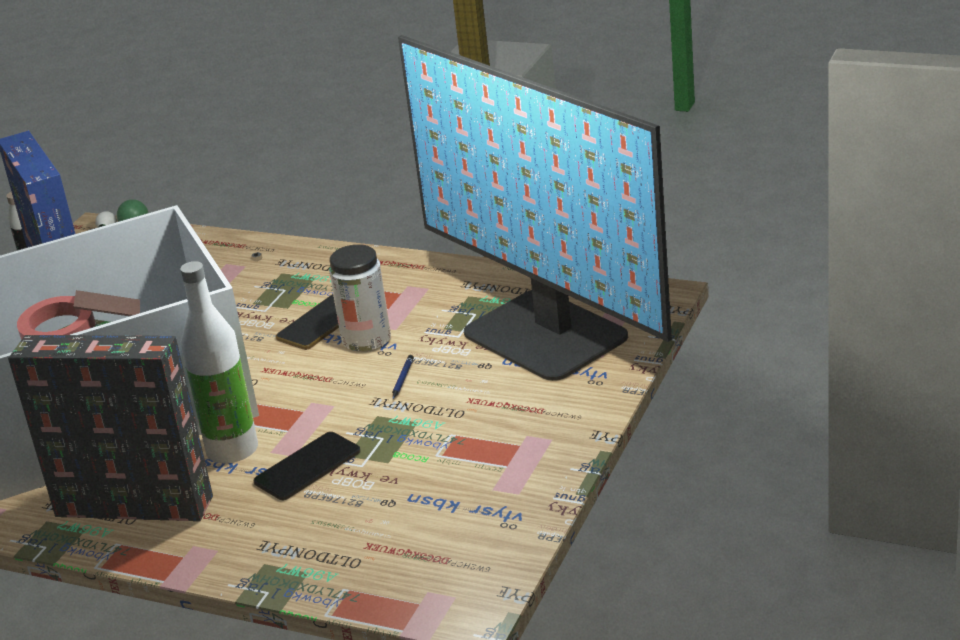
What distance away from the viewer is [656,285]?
2.367 metres

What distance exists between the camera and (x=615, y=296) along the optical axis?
2.450m

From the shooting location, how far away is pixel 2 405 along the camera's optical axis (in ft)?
7.726

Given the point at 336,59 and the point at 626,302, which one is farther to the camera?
the point at 336,59

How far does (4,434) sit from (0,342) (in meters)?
0.297

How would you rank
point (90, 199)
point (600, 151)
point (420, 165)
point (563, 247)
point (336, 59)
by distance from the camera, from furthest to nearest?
1. point (336, 59)
2. point (90, 199)
3. point (420, 165)
4. point (563, 247)
5. point (600, 151)

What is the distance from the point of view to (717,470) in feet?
11.511

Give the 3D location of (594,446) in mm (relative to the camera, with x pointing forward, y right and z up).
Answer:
(2379, 159, -175)

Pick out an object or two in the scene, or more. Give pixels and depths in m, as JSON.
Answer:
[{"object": "box", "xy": [112, 426], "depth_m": 2.265}, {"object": "bottle", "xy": [215, 375], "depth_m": 2.361}]

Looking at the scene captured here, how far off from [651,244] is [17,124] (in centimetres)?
354.5

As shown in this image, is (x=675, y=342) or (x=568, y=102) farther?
(x=675, y=342)

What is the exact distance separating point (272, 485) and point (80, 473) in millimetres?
259

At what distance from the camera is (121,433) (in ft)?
7.444

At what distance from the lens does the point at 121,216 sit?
305.1cm

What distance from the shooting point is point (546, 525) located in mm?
2242

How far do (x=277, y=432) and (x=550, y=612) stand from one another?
0.906 meters

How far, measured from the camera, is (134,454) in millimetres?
2285

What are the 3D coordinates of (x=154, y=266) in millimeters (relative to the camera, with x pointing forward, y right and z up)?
(2683, -509, 84)
